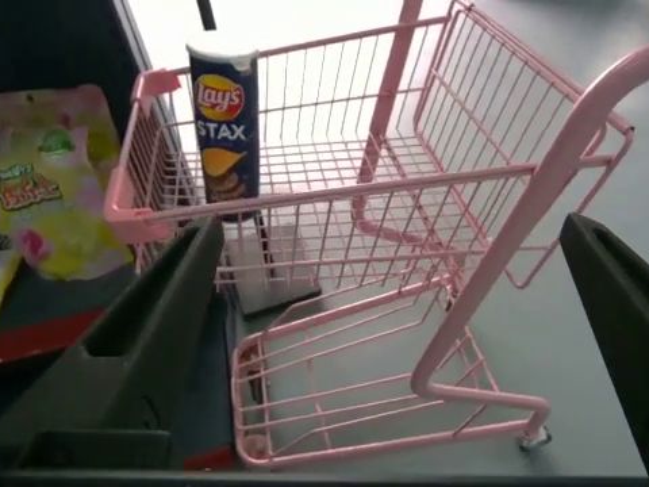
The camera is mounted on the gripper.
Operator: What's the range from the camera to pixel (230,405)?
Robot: Around 35.8 inches.
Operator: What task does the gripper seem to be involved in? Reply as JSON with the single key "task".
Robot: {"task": "putting grocery items into a small shopping cart"}
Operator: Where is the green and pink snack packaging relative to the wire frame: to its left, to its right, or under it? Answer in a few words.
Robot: To its left
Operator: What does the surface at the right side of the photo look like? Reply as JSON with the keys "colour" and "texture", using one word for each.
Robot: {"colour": "grey", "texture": "smooth"}
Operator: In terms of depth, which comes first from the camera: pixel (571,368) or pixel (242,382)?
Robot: Pixel (242,382) is closer.
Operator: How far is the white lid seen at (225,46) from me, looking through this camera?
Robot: Estimated at 16.7 inches.
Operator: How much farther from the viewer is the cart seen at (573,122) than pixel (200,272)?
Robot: Roughly 8.9 inches farther from the camera.
